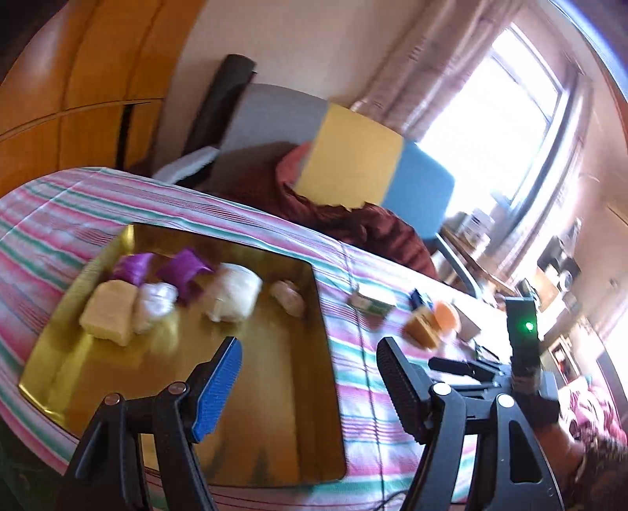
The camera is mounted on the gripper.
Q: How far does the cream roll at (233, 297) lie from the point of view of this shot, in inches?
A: 9.5in.
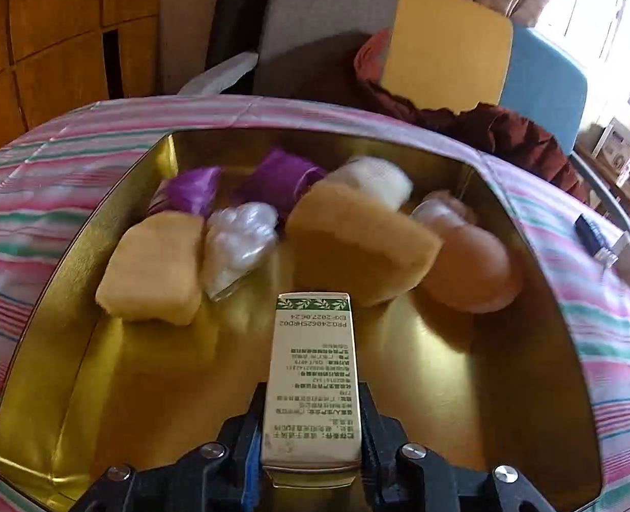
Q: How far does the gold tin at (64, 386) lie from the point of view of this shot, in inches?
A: 4.6in.
